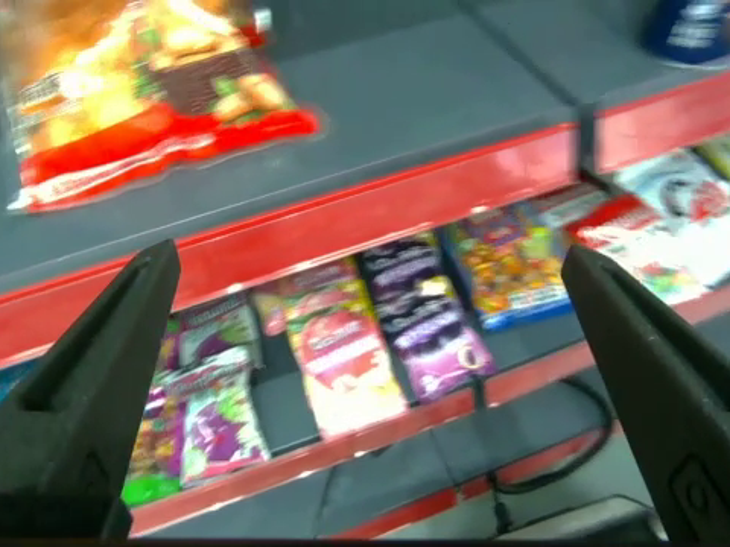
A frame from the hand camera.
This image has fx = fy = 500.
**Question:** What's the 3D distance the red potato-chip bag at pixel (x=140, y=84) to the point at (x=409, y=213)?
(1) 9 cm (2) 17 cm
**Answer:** 2

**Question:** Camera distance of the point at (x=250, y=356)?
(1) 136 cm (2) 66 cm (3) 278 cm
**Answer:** 2

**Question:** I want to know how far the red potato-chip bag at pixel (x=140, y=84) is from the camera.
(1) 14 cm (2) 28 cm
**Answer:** 2

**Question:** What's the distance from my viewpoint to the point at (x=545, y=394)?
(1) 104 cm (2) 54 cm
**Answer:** 1

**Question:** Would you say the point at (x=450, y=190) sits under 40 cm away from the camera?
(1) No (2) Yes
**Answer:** 2

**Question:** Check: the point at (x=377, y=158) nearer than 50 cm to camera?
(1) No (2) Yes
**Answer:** 2

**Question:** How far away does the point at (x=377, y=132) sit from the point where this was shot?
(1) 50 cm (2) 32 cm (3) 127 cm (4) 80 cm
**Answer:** 2

